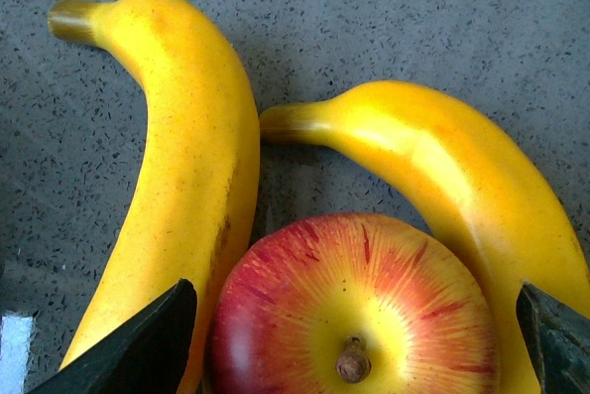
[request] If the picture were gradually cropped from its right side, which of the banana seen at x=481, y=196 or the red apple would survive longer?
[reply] the red apple
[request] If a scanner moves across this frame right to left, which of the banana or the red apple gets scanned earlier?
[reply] the banana
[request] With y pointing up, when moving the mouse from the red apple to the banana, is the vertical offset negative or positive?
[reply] positive
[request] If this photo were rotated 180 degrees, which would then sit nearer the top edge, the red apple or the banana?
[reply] the red apple
